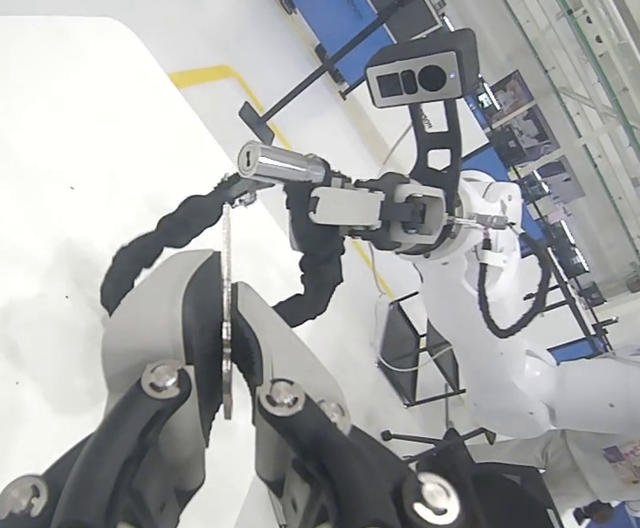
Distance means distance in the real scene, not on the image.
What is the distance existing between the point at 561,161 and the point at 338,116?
9.398 ft

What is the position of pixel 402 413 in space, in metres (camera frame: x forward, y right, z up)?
(2.609, 0.485, -0.894)

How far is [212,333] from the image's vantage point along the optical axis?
0.360 ft

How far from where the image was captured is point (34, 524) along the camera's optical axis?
0.193 ft

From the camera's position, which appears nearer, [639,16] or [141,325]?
[141,325]

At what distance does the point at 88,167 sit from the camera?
1.455 feet

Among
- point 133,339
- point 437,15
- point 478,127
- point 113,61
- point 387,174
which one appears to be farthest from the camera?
point 478,127

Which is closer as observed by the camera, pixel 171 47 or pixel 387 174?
pixel 387 174

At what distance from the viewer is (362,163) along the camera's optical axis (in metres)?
4.13

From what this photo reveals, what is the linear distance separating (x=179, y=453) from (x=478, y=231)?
12.66 inches

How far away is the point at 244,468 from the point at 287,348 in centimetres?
40.9

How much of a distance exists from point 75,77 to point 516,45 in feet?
18.61

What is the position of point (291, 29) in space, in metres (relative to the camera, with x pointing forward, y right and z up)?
(4.336, -0.286, 2.397)

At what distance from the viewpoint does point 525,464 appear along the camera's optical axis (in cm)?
174.8

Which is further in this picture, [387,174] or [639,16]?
[639,16]

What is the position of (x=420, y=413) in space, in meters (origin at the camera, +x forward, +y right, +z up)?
(2.820, 0.636, -0.959)

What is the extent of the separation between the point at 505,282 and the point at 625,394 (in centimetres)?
24.9

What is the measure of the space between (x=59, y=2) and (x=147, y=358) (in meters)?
2.27

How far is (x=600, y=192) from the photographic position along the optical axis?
17.889 feet

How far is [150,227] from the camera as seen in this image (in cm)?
48.9

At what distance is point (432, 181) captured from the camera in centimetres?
35.6

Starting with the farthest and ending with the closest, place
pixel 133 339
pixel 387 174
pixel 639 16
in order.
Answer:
pixel 639 16 → pixel 387 174 → pixel 133 339

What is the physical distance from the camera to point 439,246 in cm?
36.8
